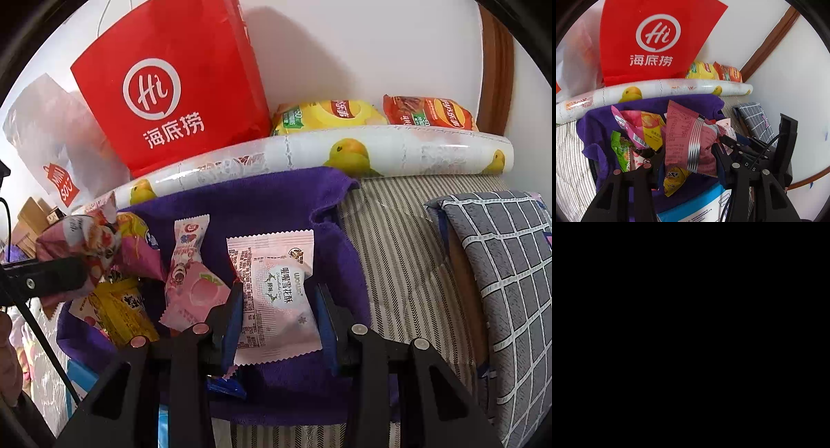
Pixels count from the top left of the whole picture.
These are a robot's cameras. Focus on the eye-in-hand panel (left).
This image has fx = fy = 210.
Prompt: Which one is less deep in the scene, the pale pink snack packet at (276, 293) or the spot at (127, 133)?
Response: the pale pink snack packet at (276, 293)

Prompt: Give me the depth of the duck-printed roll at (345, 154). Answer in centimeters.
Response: 19.2 centimeters

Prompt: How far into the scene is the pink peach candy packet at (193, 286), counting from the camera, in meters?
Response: 0.136 meters

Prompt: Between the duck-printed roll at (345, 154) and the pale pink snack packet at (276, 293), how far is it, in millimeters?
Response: 153 millimeters

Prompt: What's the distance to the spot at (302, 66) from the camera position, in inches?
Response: 10.2 inches

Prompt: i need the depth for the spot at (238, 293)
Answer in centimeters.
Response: 10.4 centimeters

